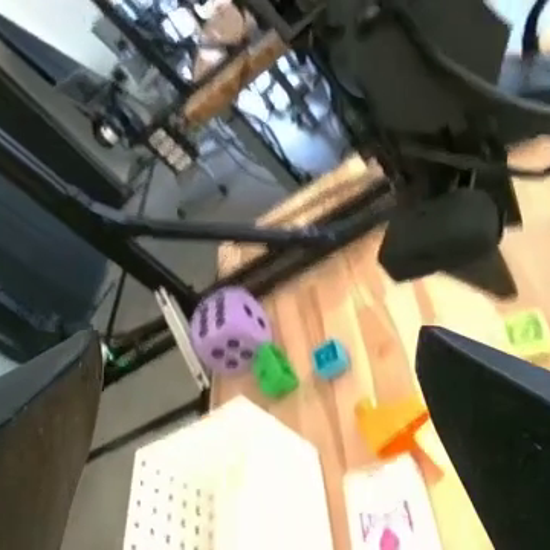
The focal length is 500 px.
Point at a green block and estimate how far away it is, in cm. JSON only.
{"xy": [275, 375], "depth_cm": 57.3}
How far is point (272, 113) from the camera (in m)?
2.993
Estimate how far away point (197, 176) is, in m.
3.546
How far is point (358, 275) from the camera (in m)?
0.617
